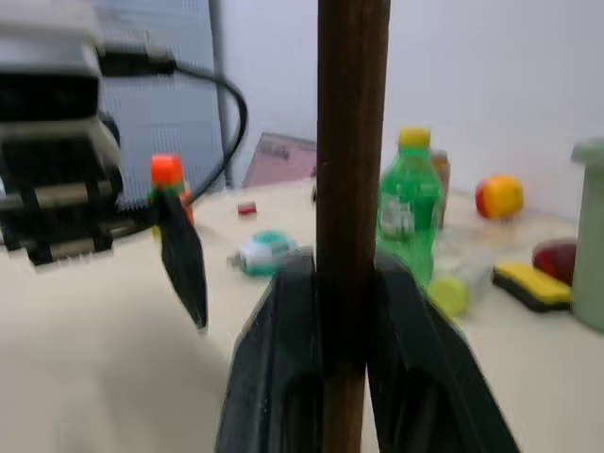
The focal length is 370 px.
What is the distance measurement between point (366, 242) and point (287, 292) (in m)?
0.02

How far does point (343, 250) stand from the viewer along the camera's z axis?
7.5 centimetres

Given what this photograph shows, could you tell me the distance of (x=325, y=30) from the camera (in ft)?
0.22

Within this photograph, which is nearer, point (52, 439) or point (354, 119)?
point (354, 119)

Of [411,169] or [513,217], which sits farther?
[513,217]

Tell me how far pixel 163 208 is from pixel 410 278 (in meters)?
0.14

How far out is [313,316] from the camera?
6.6cm

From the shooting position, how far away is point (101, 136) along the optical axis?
6.72 inches

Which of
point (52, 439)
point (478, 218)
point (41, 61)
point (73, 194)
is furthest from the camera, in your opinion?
point (478, 218)

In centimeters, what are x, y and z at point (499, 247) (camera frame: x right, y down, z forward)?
(26.7, 2.8, 48.9)

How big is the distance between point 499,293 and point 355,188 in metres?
0.38

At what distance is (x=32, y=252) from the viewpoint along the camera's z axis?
0.544 feet

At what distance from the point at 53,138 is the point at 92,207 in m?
0.03

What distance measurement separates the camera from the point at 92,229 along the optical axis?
17.4 cm

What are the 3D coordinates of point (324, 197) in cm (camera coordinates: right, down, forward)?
(0.5, -0.6, 7.4)

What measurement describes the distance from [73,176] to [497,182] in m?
0.60

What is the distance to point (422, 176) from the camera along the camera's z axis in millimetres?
348

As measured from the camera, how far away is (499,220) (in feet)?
1.96

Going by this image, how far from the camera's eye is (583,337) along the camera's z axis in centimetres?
31.3

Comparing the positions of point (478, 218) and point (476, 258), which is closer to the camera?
point (476, 258)

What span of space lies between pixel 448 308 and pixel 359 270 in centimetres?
30.3

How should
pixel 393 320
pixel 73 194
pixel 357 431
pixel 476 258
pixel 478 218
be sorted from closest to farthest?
pixel 393 320
pixel 357 431
pixel 73 194
pixel 476 258
pixel 478 218

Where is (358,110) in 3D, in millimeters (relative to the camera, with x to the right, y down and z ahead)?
(11, -21, 68)
